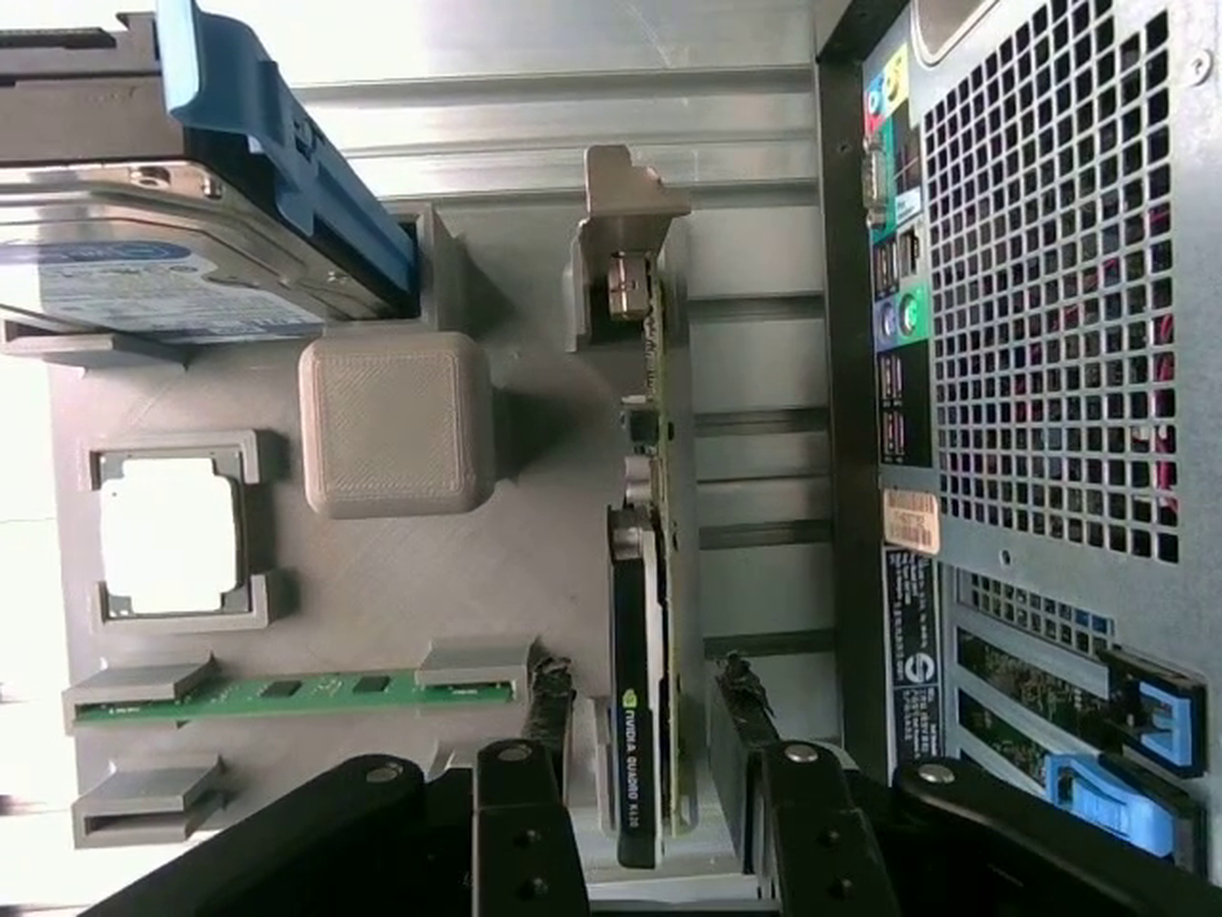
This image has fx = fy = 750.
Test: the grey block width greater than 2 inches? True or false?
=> false
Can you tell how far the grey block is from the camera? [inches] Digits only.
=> 4.6
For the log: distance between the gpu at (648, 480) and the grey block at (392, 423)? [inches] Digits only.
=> 3.3
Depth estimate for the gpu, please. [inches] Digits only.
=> 7.4
